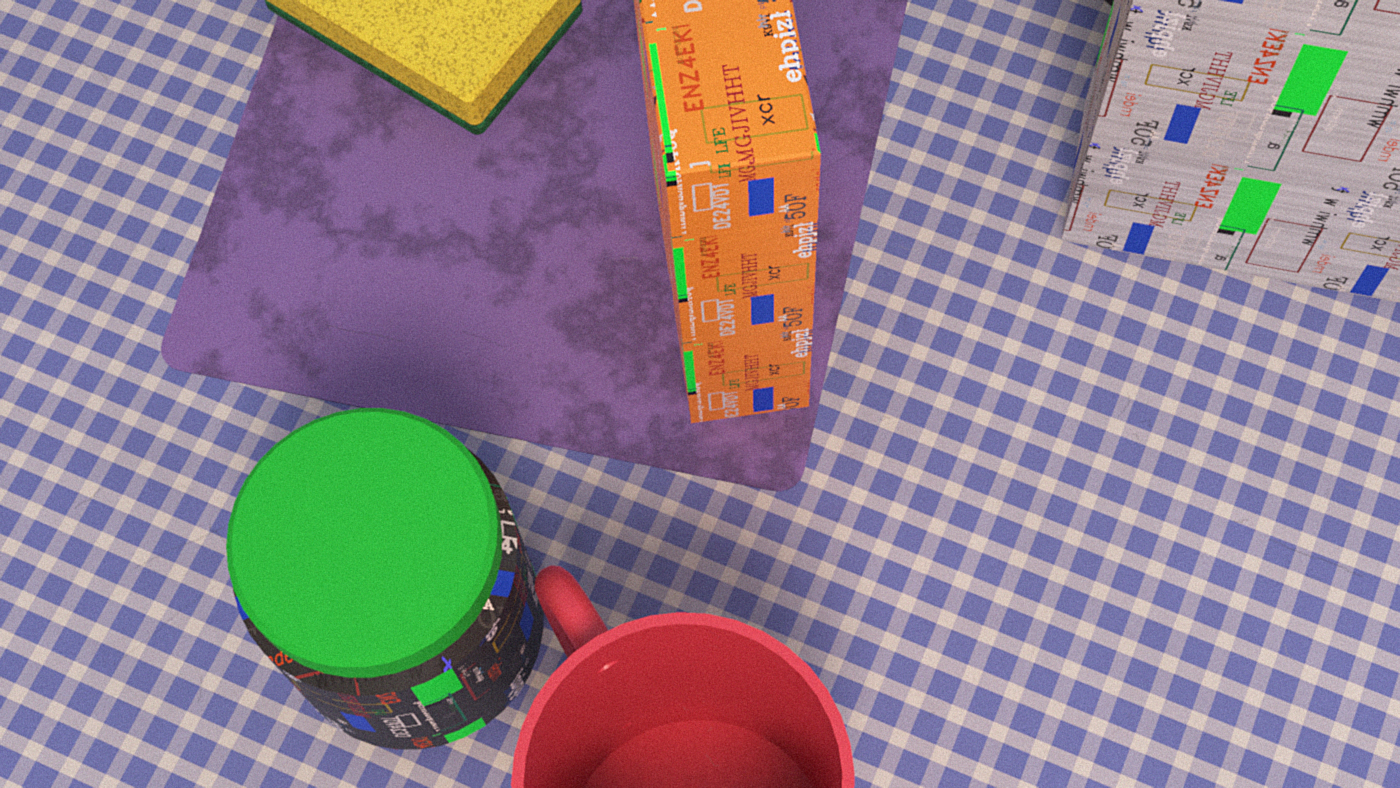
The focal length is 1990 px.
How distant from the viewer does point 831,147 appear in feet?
2.23

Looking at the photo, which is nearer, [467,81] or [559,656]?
[559,656]

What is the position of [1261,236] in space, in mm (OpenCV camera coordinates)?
(179, -50, 632)

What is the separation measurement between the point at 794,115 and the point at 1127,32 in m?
0.11

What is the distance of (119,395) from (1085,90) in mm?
343

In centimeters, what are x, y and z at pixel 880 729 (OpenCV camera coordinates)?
(5.5, 10.2, 60.6)

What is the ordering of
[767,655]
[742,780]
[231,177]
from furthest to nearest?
1. [231,177]
2. [742,780]
3. [767,655]

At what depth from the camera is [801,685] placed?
506 millimetres

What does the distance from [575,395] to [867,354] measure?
0.10 meters

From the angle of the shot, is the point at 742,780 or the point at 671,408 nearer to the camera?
the point at 742,780

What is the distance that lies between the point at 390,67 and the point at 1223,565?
32.2 centimetres

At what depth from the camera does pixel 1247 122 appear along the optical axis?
0.57 m

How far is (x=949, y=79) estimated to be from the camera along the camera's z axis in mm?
690

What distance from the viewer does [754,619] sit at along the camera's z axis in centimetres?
62.0

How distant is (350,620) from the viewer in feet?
1.72

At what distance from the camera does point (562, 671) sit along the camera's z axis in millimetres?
500

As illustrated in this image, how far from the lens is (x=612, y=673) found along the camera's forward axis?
1.735 ft
